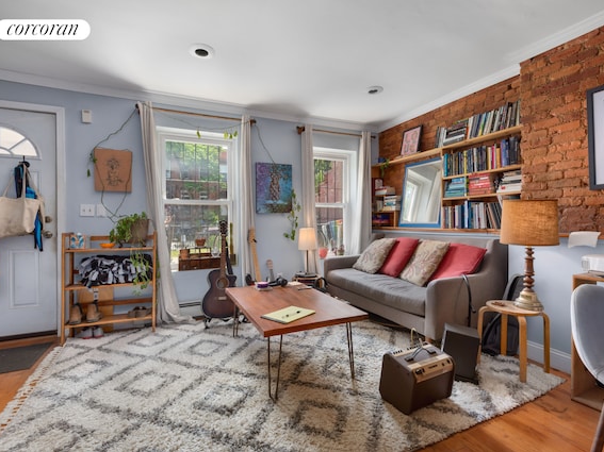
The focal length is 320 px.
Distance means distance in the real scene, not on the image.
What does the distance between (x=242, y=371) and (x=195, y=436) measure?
642 mm

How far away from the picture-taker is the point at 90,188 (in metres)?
3.18

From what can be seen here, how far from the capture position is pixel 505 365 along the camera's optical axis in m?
2.16

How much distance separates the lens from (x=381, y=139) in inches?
178

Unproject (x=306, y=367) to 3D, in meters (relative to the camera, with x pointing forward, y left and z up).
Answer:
(2.20, -0.03, -0.97)

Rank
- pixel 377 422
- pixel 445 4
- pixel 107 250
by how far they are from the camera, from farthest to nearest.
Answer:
pixel 107 250
pixel 445 4
pixel 377 422

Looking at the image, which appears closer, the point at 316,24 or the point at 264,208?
the point at 316,24

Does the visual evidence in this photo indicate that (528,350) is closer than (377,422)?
No

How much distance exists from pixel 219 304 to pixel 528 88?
3.24 m

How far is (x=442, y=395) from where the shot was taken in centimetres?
176

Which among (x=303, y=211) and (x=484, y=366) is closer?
(x=484, y=366)

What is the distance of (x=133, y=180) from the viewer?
10.9 ft

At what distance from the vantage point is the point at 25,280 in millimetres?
3014

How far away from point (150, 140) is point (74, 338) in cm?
194

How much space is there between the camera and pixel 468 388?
6.20 ft

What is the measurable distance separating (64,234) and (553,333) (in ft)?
12.8

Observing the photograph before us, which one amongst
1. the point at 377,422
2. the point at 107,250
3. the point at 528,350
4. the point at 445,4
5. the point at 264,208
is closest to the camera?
the point at 377,422

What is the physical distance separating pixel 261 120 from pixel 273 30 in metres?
1.67

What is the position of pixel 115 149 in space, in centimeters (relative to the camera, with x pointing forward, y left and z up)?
(325, 183, 76)

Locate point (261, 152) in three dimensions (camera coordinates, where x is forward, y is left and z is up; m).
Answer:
(3.88, 0.48, 0.88)

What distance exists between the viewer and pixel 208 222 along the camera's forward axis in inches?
148

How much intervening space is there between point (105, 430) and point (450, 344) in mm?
1950

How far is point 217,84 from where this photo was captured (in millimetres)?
3161
